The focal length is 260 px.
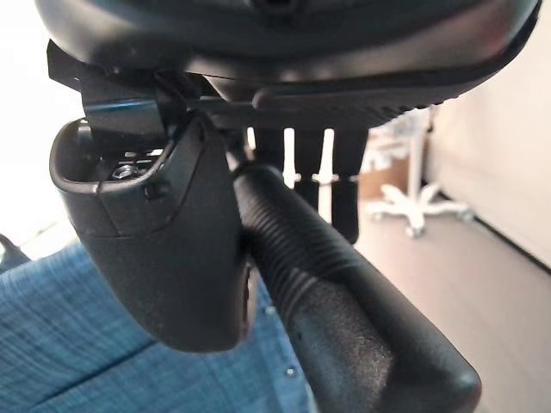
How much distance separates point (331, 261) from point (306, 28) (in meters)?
0.049

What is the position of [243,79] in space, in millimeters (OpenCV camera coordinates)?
(-7, -29, 57)

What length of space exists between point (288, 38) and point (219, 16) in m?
0.012

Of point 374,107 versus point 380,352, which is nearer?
point 380,352

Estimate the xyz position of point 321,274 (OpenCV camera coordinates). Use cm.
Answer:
(1.1, 1.5, 6.2)

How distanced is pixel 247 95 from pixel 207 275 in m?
0.045

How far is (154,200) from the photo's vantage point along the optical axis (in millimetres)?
51

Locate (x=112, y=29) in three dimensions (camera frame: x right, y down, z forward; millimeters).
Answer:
(-28, -32, 45)

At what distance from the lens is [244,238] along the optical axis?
7.2 centimetres

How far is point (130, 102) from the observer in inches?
2.16

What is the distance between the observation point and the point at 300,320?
0.197 feet

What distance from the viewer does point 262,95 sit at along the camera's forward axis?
6.3 cm

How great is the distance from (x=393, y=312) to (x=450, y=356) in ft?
0.038

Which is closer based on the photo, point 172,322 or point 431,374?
point 431,374

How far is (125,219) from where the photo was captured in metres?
0.052

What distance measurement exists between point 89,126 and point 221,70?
3.4 centimetres

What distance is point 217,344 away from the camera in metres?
0.072

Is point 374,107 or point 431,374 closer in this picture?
point 431,374

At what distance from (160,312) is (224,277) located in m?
0.017

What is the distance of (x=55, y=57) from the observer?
0.177 ft

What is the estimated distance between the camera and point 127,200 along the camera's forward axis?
0.051 m
